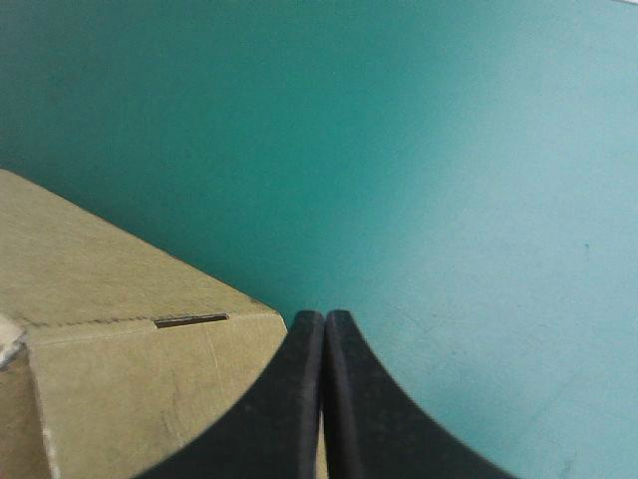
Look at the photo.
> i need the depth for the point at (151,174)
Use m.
0.472 m or so.
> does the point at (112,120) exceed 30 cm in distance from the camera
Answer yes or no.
yes
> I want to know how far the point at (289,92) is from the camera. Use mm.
It's about 470 mm away.
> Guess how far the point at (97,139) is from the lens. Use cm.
About 49.8 cm from the camera.
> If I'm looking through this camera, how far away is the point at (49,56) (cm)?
That's 55.2 cm.
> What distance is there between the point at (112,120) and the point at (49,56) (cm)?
About 13.0 cm.
